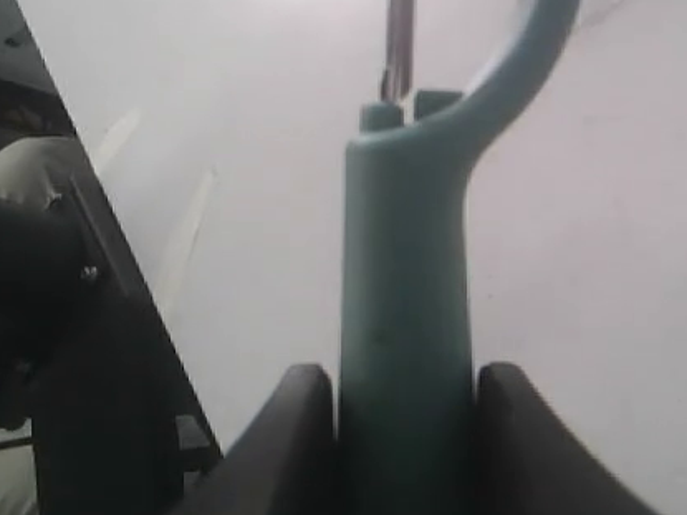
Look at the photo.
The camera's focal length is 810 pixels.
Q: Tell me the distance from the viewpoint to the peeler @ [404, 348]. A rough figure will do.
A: 11 centimetres
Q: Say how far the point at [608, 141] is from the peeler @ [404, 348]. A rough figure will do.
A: 21 centimetres
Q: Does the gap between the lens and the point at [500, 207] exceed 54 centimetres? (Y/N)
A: N
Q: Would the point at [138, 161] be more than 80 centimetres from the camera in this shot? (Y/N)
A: N
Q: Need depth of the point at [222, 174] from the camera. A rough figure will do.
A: 44 centimetres
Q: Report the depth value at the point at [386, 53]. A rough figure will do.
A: 38 centimetres
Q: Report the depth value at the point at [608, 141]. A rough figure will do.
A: 30 centimetres
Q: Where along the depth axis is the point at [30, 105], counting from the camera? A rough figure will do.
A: 173 centimetres
